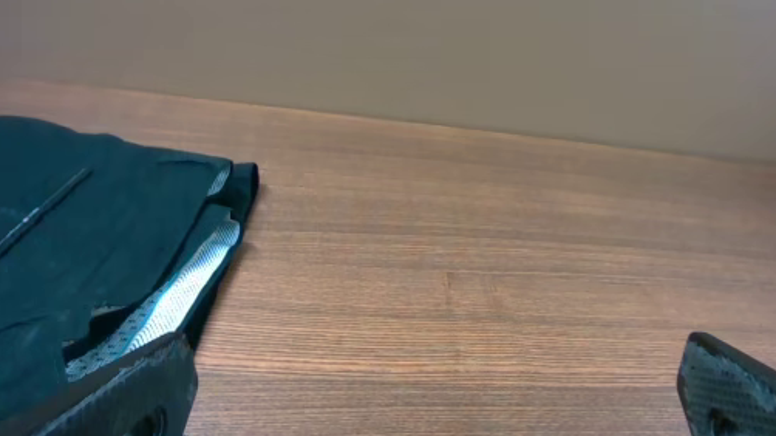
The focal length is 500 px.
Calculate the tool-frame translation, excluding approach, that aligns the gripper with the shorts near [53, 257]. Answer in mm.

232 millimetres to the left, then 100 millimetres down

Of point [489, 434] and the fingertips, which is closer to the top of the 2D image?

the fingertips

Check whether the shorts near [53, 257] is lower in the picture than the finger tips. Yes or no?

no

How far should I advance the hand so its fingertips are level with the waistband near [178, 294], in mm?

166 millimetres

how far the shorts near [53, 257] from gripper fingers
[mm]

307 millimetres

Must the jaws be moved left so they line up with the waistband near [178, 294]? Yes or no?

yes

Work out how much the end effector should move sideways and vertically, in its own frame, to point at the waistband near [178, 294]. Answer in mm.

157 millimetres to the left, then 120 millimetres down

